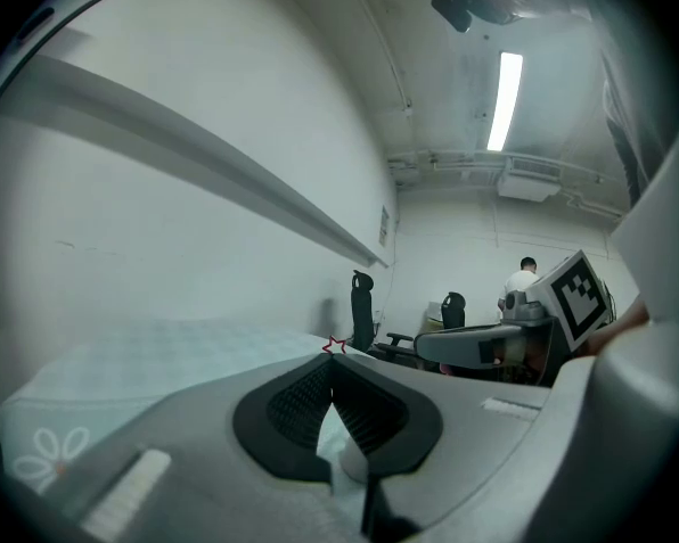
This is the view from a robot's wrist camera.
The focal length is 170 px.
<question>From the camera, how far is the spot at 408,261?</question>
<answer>The camera is 112.8 in from the spot at 408,261.</answer>
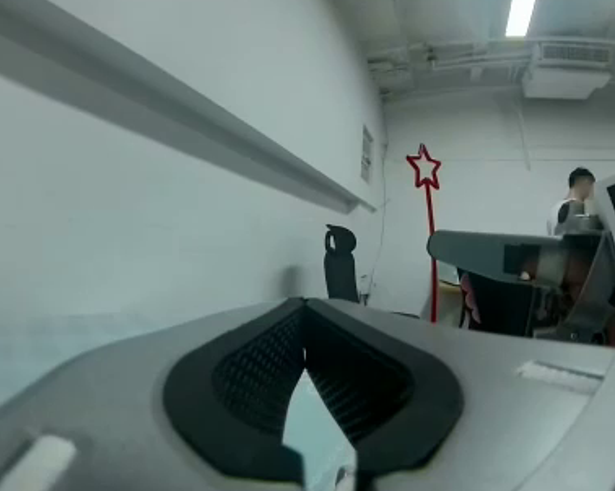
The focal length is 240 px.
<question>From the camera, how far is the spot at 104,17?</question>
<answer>The camera is 12.1 in from the spot at 104,17.</answer>
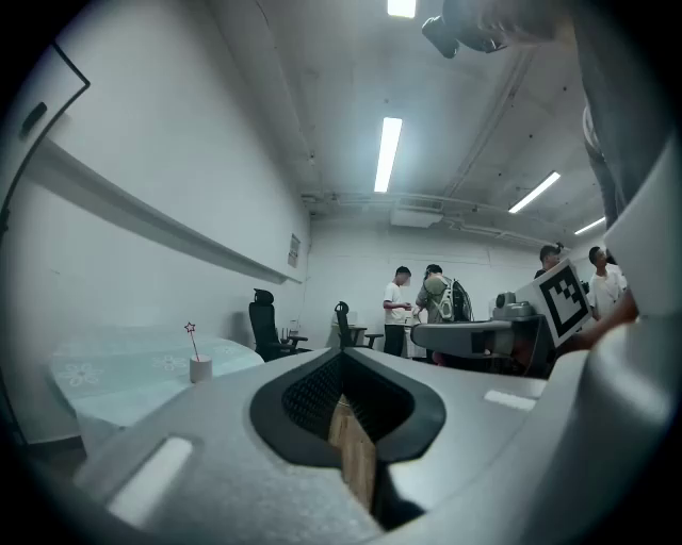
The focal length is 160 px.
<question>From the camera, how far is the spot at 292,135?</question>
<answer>The camera is 65.9 in from the spot at 292,135.</answer>
